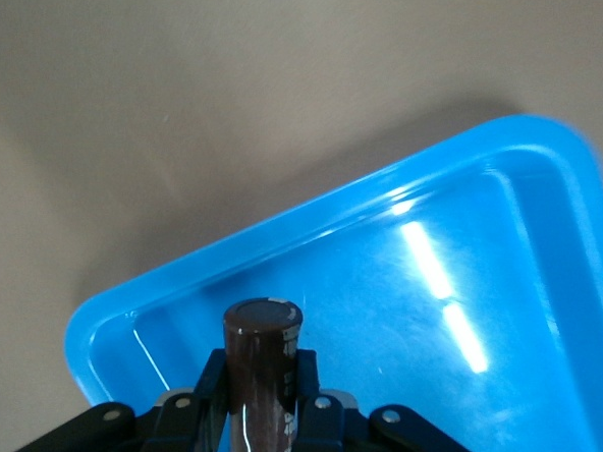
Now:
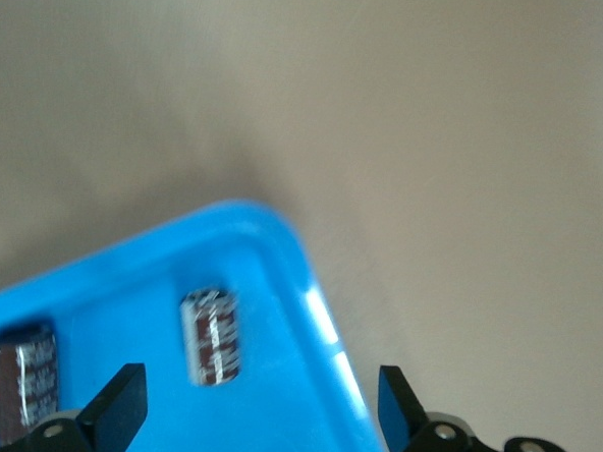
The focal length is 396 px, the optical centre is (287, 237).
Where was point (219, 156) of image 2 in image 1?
[470, 65]
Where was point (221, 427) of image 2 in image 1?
[447, 381]
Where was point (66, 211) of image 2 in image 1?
[294, 140]
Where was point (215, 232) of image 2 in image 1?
[492, 152]
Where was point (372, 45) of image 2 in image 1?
out of view
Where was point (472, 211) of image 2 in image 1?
out of view
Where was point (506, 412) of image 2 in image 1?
out of view
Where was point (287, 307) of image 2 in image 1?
[546, 247]
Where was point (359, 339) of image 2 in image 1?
out of view
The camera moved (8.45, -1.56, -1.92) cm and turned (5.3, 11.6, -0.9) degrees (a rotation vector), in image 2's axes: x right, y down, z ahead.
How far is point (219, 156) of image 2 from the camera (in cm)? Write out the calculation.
In image 1: (470, 65)
Lens distortion: small
Corrected for the turn = (470, 65) rotated by (-5.3, -11.6, 0.9) degrees = (378, 119)
Shift in x = 378 − 219 = 159 px
Pixels from centre = 378 − 287 = 91 px
Depth = (focal length × move right − pixels from centre × move ahead) ÷ shift = (396 × 8.45 − 91 × (-1.92)) ÷ 159 = (3346.2 − (-174.72)) ÷ 159 = 3520.92 ÷ 159 = 22.1 cm
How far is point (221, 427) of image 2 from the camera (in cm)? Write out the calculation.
In image 1: (447, 381)
Lens distortion: small
Corrected for the turn = (447, 381) rotated by (-5.3, -11.6, 0.9) degrees = (361, 416)
Shift in x = 361 − 221 = 140 px
Pixels from centre = 361 − 287 = 74 px
Depth = (focal length × move right − pixels from centre × move ahead) ÷ shift = (396 × 8.45 − 74 × (-1.92)) ÷ 140 = (3346.2 − (-142.08)) ÷ 140 = 3488.28 ÷ 140 = 24.9 cm
